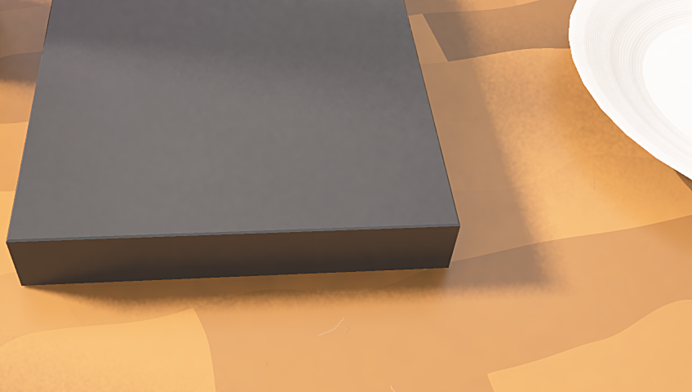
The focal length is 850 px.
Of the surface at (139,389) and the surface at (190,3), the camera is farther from the surface at (190,3).
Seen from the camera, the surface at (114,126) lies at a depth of 0.406 metres.
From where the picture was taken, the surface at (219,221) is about 0.373 metres away.
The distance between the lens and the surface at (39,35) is 0.495 metres.
